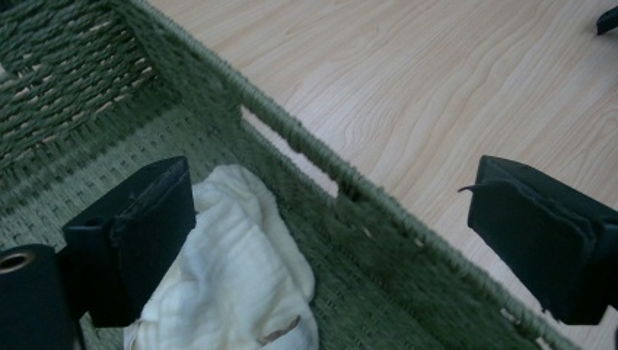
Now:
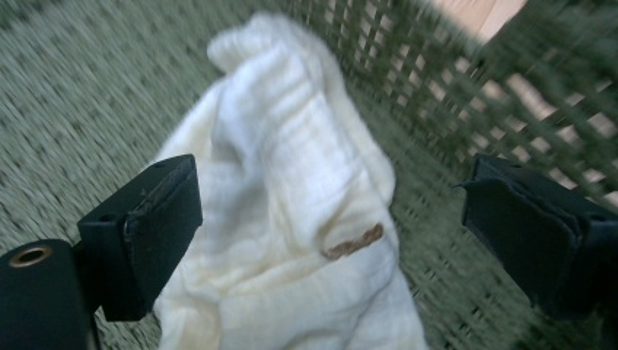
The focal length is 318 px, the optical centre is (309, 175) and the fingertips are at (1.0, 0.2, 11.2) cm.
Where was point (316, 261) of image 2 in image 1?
[253, 347]
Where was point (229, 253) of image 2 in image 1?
[193, 345]
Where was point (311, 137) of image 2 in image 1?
[249, 257]
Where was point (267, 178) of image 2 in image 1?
[219, 289]
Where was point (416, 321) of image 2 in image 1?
out of view
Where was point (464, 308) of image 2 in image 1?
out of view
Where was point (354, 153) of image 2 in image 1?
[280, 265]
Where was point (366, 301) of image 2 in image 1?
out of view
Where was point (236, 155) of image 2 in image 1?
[195, 278]
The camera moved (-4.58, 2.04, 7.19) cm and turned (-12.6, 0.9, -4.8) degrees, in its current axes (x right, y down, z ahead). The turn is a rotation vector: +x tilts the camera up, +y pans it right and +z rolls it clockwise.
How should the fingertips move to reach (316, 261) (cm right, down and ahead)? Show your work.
Same point in image 1: (253, 347)
Lens distortion: small
Without the rotation = (253, 347) rotated by (12.6, -0.9, 4.8) degrees = (243, 261)
Shift in x = 243 - 316 = -73 px
Pixels from centre = 243 - 309 = -66 px
Depth = (focal length * move right - pixels from centre * move ahead) / shift = (318 * (-4.58) - (-66) * 7.19) / (-73) = (-1456.44 - (-474.54)) / (-73) = -981.9 / (-73) = 13.5 cm
Right of the camera = (x - centre x) * depth / focal length = (316 - 309) * 13.5 / 318 = 0.3 cm
Down from the camera = (y - centre y) * depth / focal length = (261 - 175) * 13.5 / 318 = 3.7 cm
Offset = (right, down, depth) - fingertips = (0.3, 3.7, 13.5) - (1.0, 0.2, 11.2) = (-0.7, 3.5, 2.3) cm
Would closing now pinch that exact spot? no
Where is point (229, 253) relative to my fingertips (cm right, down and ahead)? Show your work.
Same point in image 1: (193, 345)
Lens distortion: small
Without the rotation = (193, 345) rotated by (12.6, -0.9, 4.8) degrees = (187, 255)
Shift in x = 187 - 229 = -42 px
Pixels from centre = 187 - 309 = -122 px
Depth = (focal length * move right - pixels from centre * move ahead) / shift = (318 * (-4.58) - (-122) * 7.19) / (-42) = (-1456.44 - (-877.18)) / (-42) = -579.26 / (-42) = 13.8 cm
Right of the camera = (x - centre x) * depth / focal length = (229 - 309) * 13.8 / 318 = -3.5 cm
Down from the camera = (y - centre y) * depth / focal length = (253 - 175) * 13.8 / 318 = 3.4 cm
Offset = (right, down, depth) - fingertips = (-3.5, 3.4, 13.8) - (1.0, 0.2, 11.2) = (-4.5, 3.2, 2.6) cm
Would closing now pinch that exact spot? no
